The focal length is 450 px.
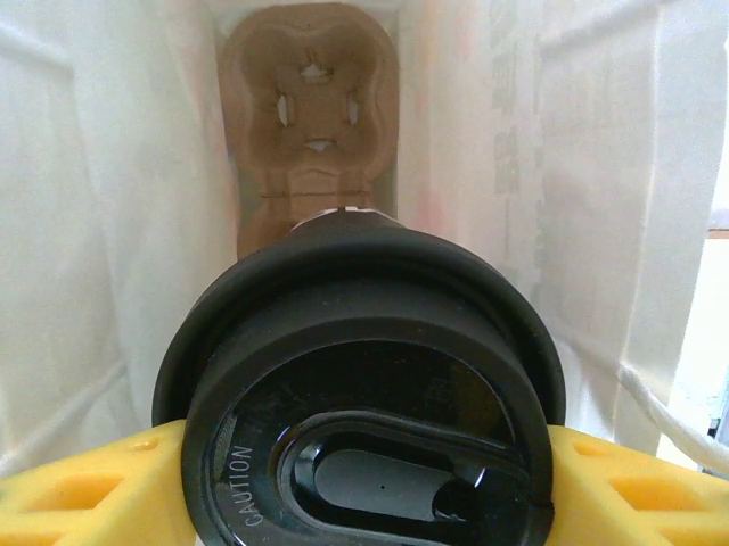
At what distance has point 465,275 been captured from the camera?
8.8 cm

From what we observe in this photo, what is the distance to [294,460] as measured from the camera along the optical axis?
0.08 m

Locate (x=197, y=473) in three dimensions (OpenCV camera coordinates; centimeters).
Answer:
(-3.0, 3.5, 7.9)

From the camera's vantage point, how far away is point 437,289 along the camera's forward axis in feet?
0.29

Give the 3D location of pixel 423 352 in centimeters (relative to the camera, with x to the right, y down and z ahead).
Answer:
(1.0, 1.3, 7.7)

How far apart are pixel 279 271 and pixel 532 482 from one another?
6.1cm

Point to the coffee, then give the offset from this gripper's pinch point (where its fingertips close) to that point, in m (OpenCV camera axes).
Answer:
[365,375], offset (0.000, -0.019, -0.015)

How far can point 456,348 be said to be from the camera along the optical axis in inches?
2.94

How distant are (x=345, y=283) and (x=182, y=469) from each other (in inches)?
1.76

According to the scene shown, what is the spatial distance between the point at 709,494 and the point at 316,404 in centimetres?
6.1

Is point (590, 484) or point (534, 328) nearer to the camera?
point (590, 484)

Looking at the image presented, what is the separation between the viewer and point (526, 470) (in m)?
0.08

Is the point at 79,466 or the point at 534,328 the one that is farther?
the point at 534,328

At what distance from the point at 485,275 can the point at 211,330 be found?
0.183ft

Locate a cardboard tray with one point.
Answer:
(308,102)

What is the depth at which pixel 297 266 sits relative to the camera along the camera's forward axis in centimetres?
8.6

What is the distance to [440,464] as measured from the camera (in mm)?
83

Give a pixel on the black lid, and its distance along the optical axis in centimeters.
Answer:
(376, 284), 8.3 centimeters

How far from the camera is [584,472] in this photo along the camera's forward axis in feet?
0.23

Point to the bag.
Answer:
[114,228]
